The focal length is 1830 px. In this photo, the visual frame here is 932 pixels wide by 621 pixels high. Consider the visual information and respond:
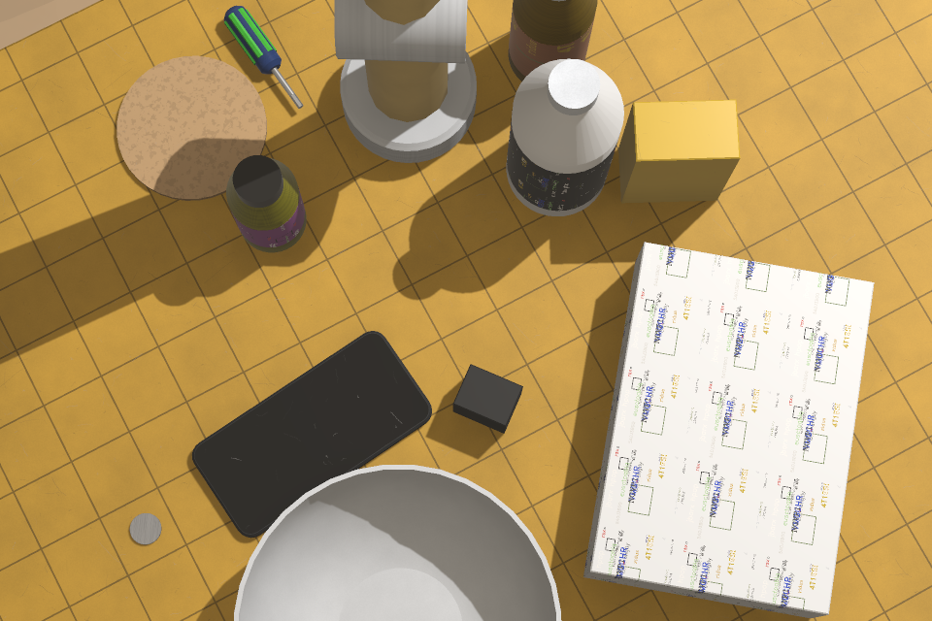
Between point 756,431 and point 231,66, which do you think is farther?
point 231,66

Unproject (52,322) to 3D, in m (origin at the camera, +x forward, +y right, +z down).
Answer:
(1.195, -0.270, 0.008)

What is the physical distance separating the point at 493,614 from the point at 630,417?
15.2 cm

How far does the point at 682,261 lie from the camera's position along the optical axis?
1148 mm

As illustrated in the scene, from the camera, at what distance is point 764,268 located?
3.767 feet

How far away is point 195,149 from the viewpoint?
3.990 ft

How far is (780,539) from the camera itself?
43.84 inches

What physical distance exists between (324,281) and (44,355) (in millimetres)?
189

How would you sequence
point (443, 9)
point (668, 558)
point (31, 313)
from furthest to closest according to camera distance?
point (31, 313)
point (668, 558)
point (443, 9)

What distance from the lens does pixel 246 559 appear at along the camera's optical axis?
1.166 m

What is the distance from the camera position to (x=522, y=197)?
47.32 inches

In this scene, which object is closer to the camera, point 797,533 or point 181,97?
point 797,533

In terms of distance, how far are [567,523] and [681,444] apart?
9.8 centimetres

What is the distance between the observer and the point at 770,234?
1212 mm

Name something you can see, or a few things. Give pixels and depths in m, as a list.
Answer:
- bottle [563, 136]: 1.079 m
- screwdriver [256, 46]: 1.217 m

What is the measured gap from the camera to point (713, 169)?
44.94 inches

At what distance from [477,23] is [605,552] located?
0.374m

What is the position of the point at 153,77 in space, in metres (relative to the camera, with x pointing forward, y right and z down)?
(1.226, -0.210, -0.157)
